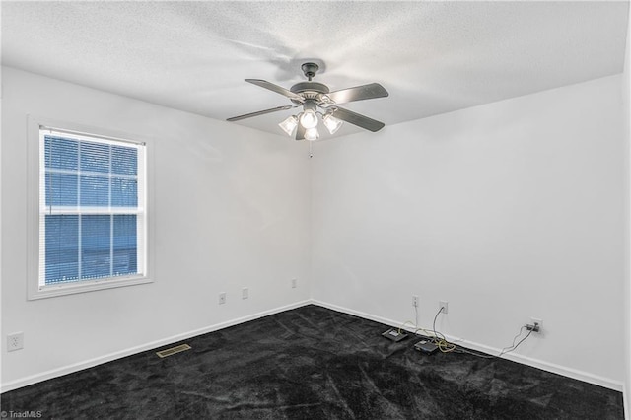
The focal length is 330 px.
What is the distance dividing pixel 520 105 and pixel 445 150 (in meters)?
0.77

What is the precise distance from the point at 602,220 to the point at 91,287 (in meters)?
4.26

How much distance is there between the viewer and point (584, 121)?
2.65 m

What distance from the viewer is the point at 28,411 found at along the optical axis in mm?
2205

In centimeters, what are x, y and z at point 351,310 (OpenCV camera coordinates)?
(48, 133, 436)

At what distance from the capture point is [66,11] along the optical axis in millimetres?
1771

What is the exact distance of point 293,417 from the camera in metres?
2.17

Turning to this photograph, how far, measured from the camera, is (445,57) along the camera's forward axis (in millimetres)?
2271

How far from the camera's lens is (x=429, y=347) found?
320 centimetres

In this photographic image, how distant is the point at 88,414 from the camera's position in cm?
219

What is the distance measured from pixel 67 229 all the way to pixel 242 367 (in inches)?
74.6

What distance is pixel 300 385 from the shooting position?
2.57 metres

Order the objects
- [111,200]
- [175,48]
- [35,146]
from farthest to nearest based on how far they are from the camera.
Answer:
[111,200] → [35,146] → [175,48]

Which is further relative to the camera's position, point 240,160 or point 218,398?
point 240,160

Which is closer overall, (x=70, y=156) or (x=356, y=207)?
(x=70, y=156)

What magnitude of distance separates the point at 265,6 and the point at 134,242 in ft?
8.32

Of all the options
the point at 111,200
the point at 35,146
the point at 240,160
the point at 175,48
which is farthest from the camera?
the point at 240,160

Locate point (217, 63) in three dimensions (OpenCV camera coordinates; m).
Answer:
(-0.71, -1.05, 2.37)

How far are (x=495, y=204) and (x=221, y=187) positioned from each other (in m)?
2.92

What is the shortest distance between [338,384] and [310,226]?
2.60 meters

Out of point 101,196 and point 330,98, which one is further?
point 101,196

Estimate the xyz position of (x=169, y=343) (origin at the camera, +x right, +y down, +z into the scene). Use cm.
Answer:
(-149, 136, 335)

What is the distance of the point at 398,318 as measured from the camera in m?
3.87
